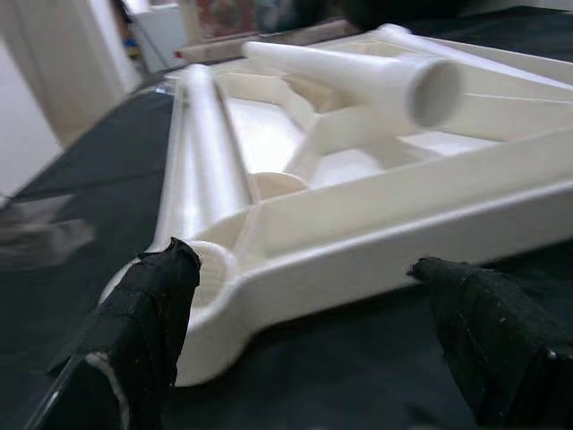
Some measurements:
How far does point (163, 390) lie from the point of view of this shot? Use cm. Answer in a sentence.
The depth of point (163, 390) is 7.5 centimetres.
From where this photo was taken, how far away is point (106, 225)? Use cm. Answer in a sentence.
The depth of point (106, 225) is 25.8 centimetres.
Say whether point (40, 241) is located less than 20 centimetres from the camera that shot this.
no
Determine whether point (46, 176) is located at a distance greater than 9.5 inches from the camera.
yes
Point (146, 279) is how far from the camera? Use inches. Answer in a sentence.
The distance from the camera to point (146, 279) is 3.0 inches.
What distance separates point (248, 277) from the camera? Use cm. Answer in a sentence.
From the lens, point (248, 277) is about 13.5 centimetres away.
